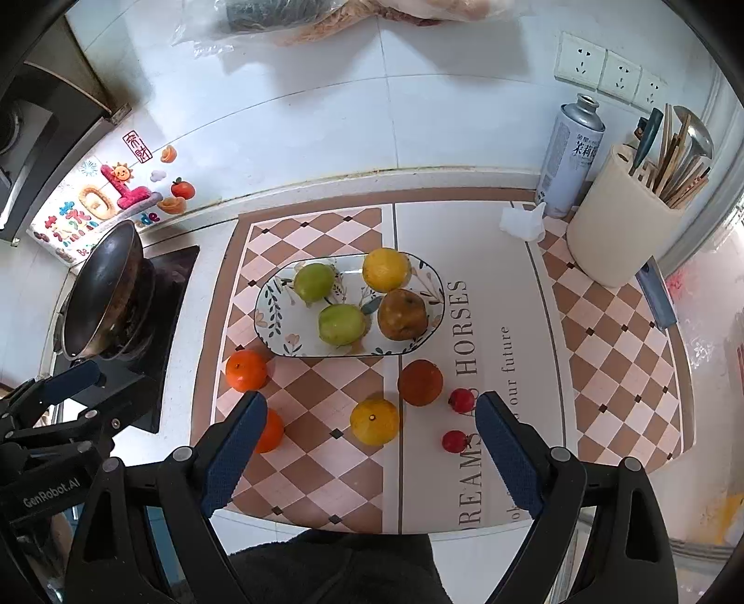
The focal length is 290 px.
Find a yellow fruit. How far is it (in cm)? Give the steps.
Pixel: (386, 269)
Opposite edges: (363, 278), (408, 259)
Size in the image = √((408 − 363)² + (278 − 259)²) = 49 px
True size ≈ 6.5 cm
Depth = focal length × true size ÷ size in the image = 290 × 6.5 ÷ 49 = 38.5 cm
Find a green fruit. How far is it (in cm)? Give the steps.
Pixel: (342, 325)
Opposite edges: (318, 326), (365, 323)
Size in the image = √((365 − 318)² + (326 − 323)²) = 47 px
True size ≈ 5.9 cm
Depth = focal length × true size ÷ size in the image = 290 × 5.9 ÷ 47 = 36.4 cm
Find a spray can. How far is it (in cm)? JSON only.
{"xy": [580, 128], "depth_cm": 26.7}
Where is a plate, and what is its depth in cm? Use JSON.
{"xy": [285, 321], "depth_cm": 42.3}
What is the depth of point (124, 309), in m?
0.364
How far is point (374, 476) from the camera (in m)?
0.322
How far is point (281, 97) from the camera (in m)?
0.331
